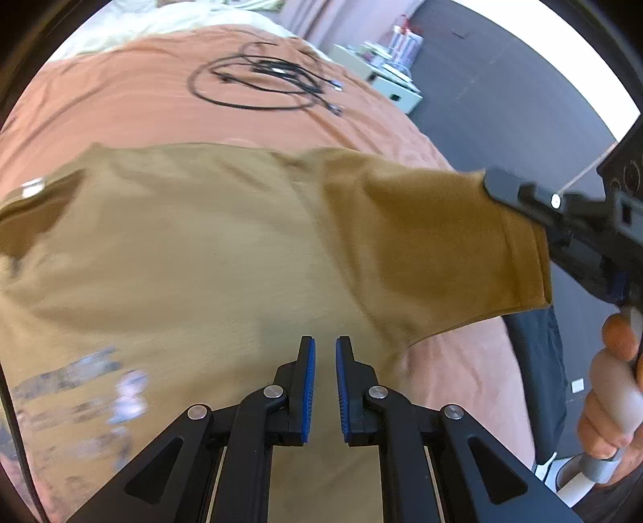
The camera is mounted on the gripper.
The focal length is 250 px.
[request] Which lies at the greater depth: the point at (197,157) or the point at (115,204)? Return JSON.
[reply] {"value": "point at (197,157)"}
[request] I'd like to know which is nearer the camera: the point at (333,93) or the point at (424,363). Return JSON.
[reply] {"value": "point at (424,363)"}
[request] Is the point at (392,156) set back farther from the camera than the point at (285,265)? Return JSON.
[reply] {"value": true}
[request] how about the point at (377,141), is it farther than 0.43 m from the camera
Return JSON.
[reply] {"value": false}
